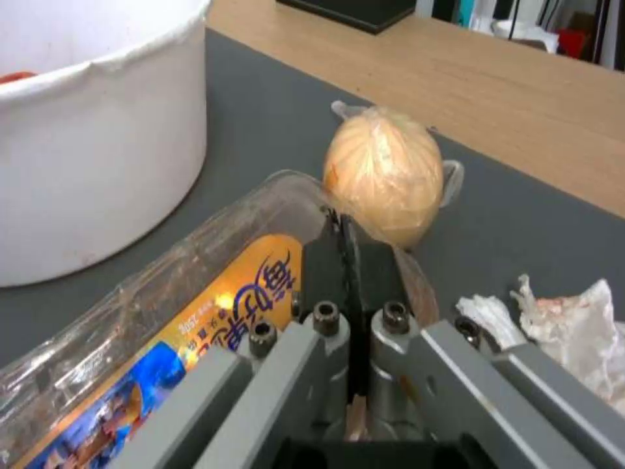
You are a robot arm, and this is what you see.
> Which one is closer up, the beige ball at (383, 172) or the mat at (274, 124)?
The beige ball
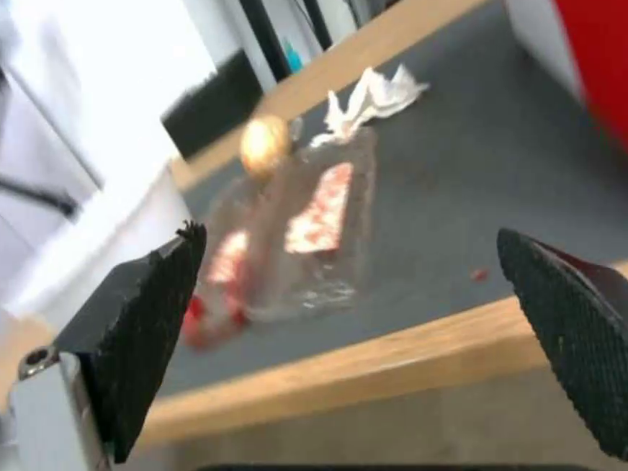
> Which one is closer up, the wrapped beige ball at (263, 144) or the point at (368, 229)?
The point at (368, 229)
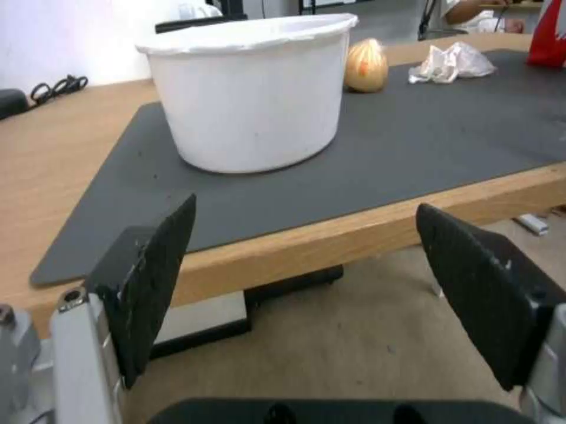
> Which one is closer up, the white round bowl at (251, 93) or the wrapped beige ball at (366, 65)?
The white round bowl
